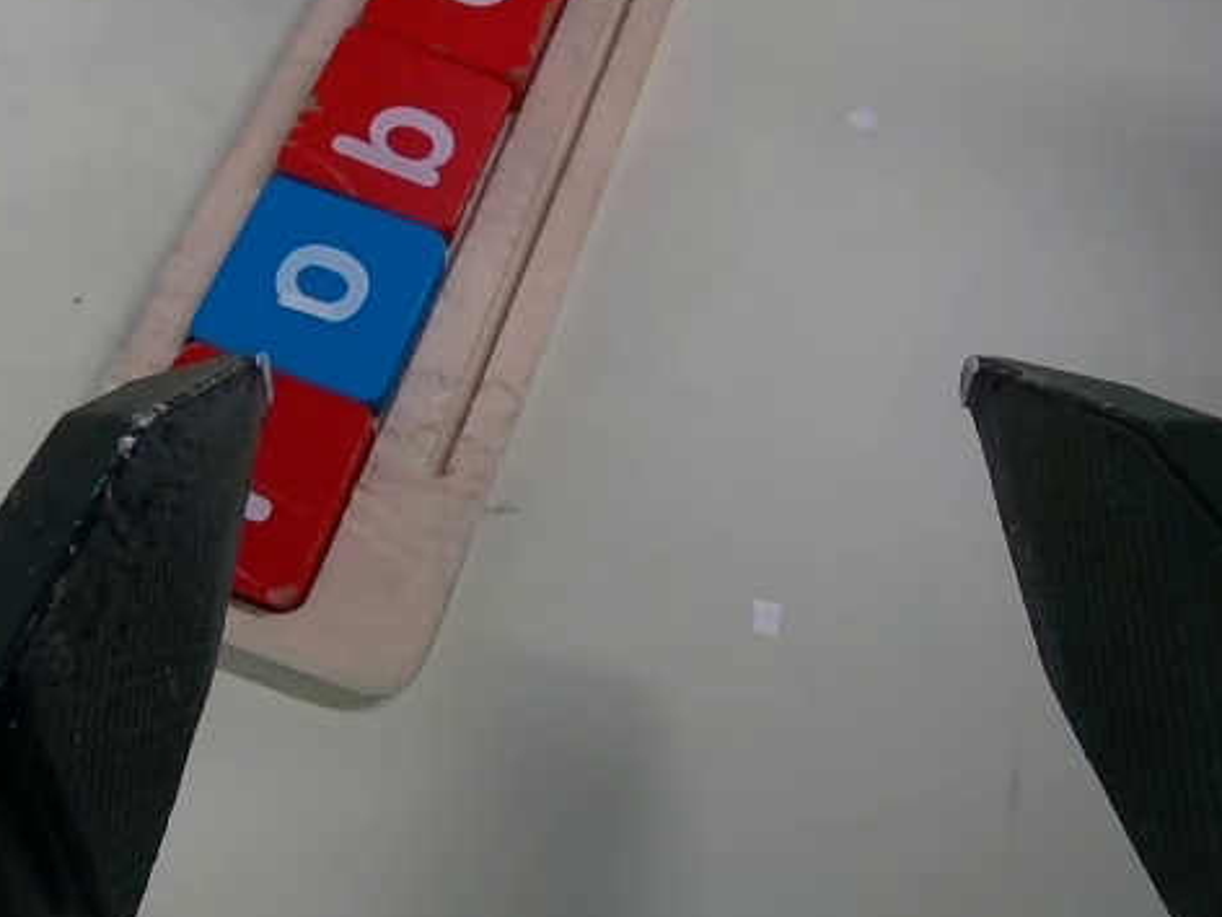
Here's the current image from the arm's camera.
Would the blue block at (327, 286) be narrow enough for fingers opened to 0.02 m? Return a boolean.
False
Relative to the wooden tray at (361, 635), where is the blue block at (327, 286) along the camera's left/right, up/down and forward/back axes? Use m. No need to be exact.
left: 0.01, up: 0.05, forward: 0.01
